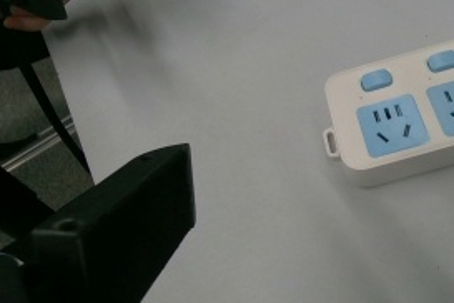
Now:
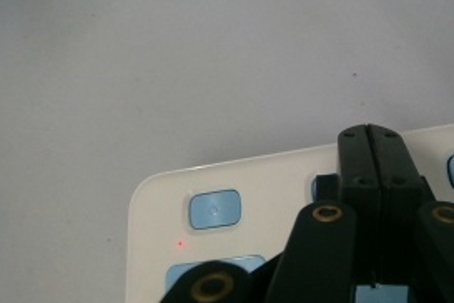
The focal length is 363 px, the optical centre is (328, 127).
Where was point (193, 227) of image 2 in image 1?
[365, 89]
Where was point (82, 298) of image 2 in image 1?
[278, 167]
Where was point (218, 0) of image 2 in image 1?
[334, 11]
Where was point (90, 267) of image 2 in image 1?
[280, 151]
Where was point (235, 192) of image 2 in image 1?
[385, 70]
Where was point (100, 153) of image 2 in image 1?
[274, 93]
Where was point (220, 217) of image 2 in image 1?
[380, 82]
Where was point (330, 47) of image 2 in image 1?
[409, 24]
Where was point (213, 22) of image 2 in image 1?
[334, 21]
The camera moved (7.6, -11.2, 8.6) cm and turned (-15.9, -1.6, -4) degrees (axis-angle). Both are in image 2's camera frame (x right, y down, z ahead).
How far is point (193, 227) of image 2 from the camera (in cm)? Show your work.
Same point in image 1: (365, 89)
Lens distortion: small
Corrected for the turn = (365, 89) rotated by (15.9, 1.6, 4) degrees = (385, -16)
Parallax in y = -16 - 227 = -243 px
Pixels from centre = -16 - 127 = -143 px
Depth = (focal length * move down - pixels from centre * move ahead) / parallax = (363 * (-11.2) - (-143) * 8.6) / (-243) = (-4065.6 - (-1229.8)) / (-243) = -2835.8 / (-243) = 11.7 cm
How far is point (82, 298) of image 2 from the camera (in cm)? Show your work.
Same point in image 1: (278, 167)
Lens distortion: small
Corrected for the turn = (278, 167) rotated by (15.9, 1.6, 4) degrees = (289, 62)
Parallax in y = 62 - 298 = -236 px
Pixels from centre = 62 - 127 = -65 px
Depth = (focal length * move down - pixels from centre * move ahead) / parallax = (363 * (-11.2) - (-65) * 8.6) / (-236) = (-4065.6 - (-559)) / (-236) = -3506.6 / (-236) = 14.9 cm
